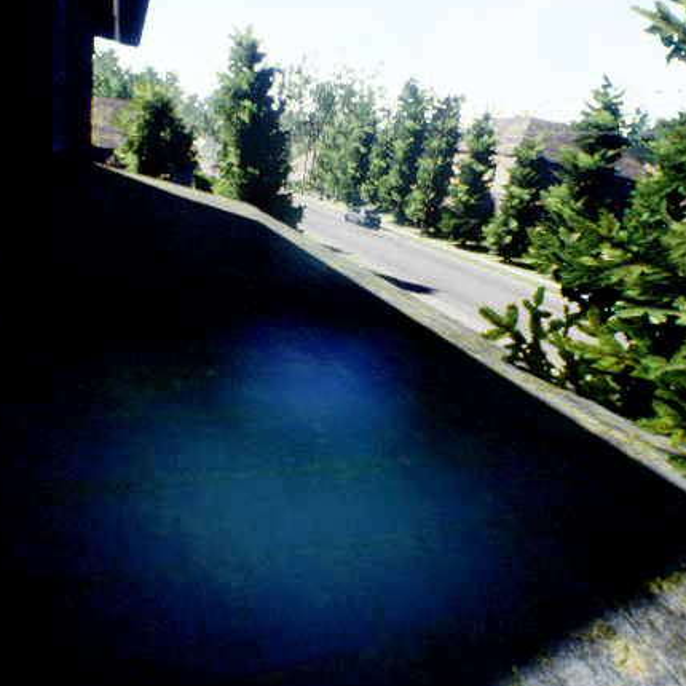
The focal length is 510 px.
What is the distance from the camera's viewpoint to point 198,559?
175 cm

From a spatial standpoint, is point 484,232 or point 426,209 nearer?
point 484,232

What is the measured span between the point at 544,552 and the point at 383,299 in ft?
15.9

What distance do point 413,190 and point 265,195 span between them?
2550cm

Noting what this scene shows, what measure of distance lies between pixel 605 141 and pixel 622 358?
31.0 metres

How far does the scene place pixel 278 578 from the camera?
176 centimetres

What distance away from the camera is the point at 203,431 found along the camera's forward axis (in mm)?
2257

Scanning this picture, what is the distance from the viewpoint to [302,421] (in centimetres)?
247

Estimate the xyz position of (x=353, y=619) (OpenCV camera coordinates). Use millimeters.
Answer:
(30, 872, 1706)

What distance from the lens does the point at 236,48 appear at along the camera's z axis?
22.8 m

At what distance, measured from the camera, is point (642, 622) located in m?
1.97

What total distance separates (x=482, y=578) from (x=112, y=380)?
179cm

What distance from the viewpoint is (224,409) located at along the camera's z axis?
2.42m

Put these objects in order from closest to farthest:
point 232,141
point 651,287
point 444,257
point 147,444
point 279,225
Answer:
1. point 147,444
2. point 651,287
3. point 279,225
4. point 232,141
5. point 444,257

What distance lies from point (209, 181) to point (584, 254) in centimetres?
4980

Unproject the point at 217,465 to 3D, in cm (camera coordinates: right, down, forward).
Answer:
(-51, 49, 212)

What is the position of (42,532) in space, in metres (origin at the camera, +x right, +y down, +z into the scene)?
(-0.98, 0.60, 1.69)

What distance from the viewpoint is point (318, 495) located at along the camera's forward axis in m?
2.11

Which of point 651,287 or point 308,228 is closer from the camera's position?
point 651,287

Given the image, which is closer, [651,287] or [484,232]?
[651,287]

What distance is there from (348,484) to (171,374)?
1.04 m

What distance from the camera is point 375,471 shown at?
2307mm

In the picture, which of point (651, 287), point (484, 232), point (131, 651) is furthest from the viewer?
point (484, 232)
